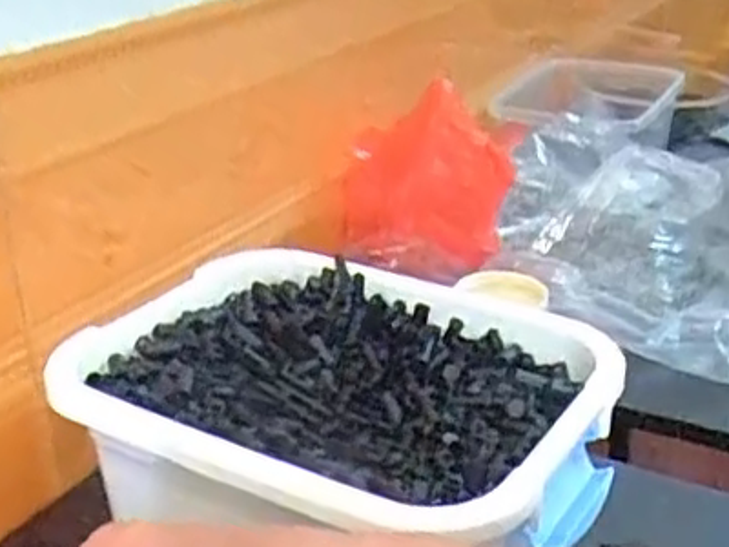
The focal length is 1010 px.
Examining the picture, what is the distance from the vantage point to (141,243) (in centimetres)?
62.7

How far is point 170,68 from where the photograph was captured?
0.617m

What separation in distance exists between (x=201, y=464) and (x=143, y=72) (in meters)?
0.263

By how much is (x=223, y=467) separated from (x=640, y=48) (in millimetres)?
2261

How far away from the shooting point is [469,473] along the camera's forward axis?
461 millimetres

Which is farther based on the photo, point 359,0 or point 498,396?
point 359,0

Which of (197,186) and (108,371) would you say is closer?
(108,371)

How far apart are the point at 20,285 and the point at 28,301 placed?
11mm

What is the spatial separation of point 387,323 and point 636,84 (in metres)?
0.773

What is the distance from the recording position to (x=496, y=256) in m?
0.807

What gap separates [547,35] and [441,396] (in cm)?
155.7

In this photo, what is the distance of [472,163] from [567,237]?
0.466 ft

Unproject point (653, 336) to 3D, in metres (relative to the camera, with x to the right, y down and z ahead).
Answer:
(0.211, 0.046, 0.732)

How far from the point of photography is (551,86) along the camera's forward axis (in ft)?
3.781

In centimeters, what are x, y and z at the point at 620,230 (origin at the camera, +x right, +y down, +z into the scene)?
(22.4, -3.7, 87.8)

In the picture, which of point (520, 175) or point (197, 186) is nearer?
point (197, 186)

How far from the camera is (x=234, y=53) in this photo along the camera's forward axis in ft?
2.203

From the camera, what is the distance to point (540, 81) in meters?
1.146

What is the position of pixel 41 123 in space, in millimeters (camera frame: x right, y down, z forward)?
(-170, -79, 540)

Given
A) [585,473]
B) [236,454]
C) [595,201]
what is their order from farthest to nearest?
[595,201] → [585,473] → [236,454]

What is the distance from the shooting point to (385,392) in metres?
0.543

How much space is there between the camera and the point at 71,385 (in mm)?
479

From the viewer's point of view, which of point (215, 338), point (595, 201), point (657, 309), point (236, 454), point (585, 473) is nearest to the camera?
point (236, 454)
